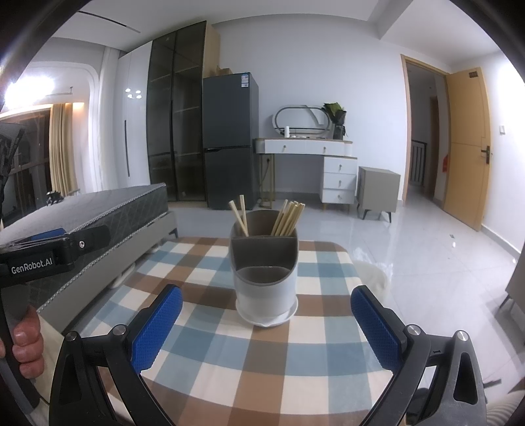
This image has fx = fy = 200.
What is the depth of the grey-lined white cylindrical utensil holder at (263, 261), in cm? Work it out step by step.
Actual size ≈ 20.1 cm
Opposite edges: (263, 210), (263, 326)
Size in pixels = 326 − 210 = 116 px
Depth = focal length × actual size ÷ size in pixels = 200 × 20.1 ÷ 116 = 34.7 cm
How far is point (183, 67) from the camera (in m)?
1.569
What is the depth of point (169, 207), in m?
2.144
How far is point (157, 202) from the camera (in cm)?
113.5
